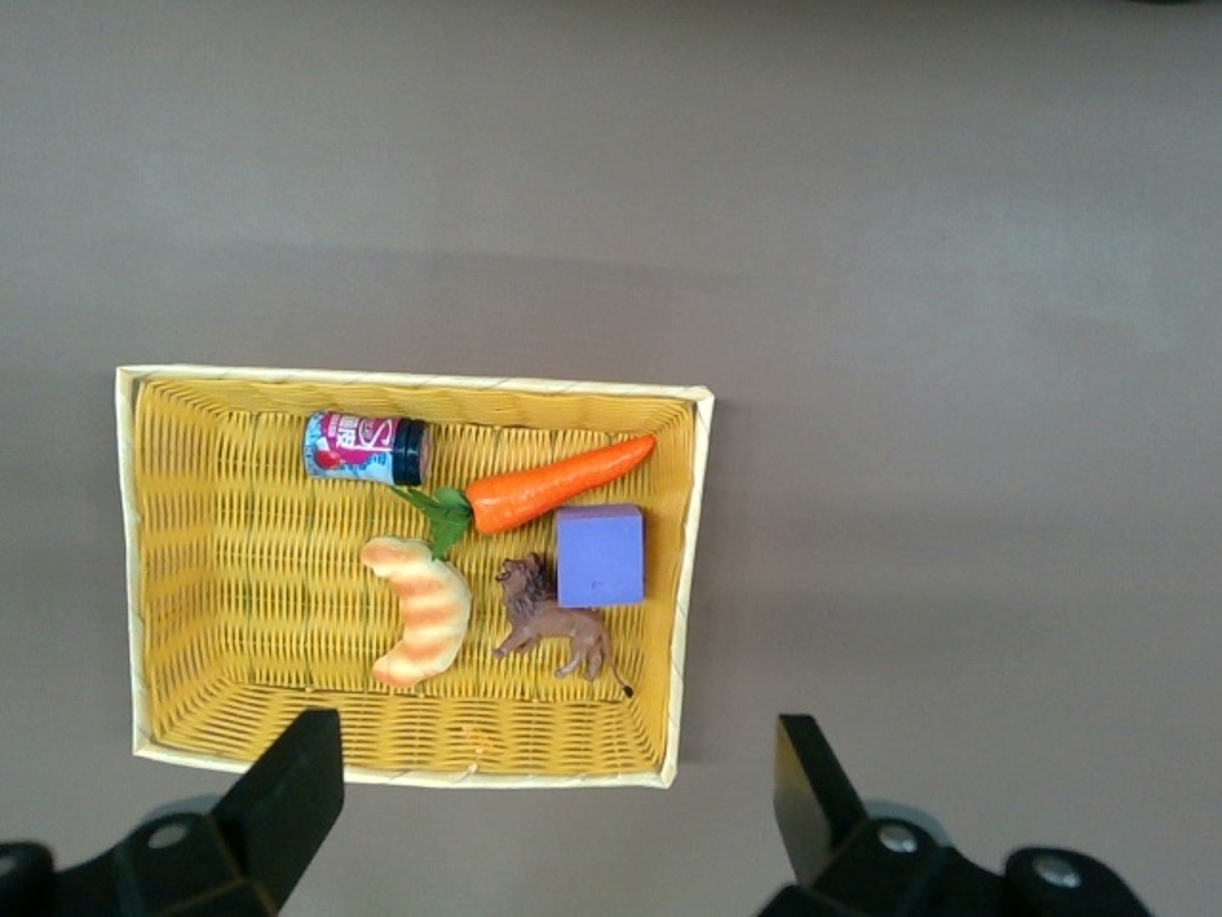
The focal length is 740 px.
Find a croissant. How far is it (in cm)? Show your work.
Position in the image: (434, 593)
Edge pixels: (412, 541), (426, 676)
Apparent size = √((426 - 412)² + (676 - 541)²) = 136 px
True size ≈ 10.0 cm
Depth = focal length × true size / apparent size = 740 × 10.0 / 136 = 54.4 cm
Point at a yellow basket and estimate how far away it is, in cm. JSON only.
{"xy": [260, 621], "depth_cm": 56.2}
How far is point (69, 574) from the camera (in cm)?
55.4
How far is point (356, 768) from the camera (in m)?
0.515
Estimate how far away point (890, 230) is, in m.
0.537
